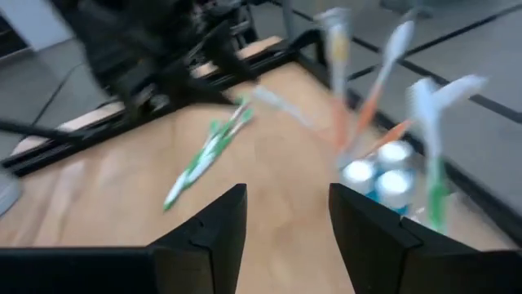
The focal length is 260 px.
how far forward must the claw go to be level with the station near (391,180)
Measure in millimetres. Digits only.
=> 82
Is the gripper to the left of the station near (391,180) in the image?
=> Yes.
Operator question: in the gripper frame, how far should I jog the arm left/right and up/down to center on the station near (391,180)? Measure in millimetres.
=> right by 89 and down by 38
